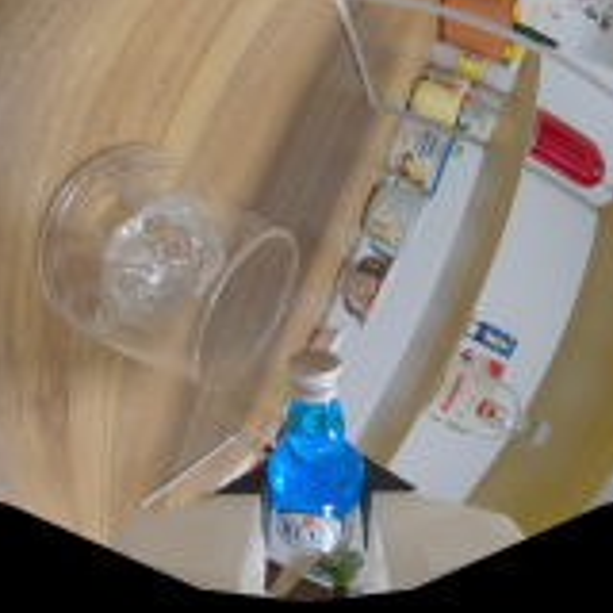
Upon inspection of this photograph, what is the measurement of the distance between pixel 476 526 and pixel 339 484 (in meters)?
0.051

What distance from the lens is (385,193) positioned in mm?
548

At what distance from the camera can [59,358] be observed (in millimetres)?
125

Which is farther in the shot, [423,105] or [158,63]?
[423,105]

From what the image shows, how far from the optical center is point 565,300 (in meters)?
1.635

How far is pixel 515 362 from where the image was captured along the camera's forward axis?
175.9 centimetres

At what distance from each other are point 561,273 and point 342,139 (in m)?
2.024

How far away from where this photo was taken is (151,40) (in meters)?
0.090

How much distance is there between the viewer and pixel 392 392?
0.811 ft

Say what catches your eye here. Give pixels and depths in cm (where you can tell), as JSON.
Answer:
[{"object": "clear glass tumbler", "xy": [166, 262]}, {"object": "light wooden table", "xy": [109, 44]}, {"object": "red bottle", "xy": [568, 155], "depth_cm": 14.6}]

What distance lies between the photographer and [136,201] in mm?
91

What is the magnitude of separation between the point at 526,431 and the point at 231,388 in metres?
0.295

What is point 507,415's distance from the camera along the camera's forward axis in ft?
0.553

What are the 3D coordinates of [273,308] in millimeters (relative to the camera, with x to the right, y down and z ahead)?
(-14, 1, 145)

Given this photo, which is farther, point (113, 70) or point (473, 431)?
point (473, 431)

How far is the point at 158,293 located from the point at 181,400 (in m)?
0.200

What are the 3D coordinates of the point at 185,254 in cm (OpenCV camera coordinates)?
(-3.5, -1.5, 9.2)

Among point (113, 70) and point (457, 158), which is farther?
point (457, 158)
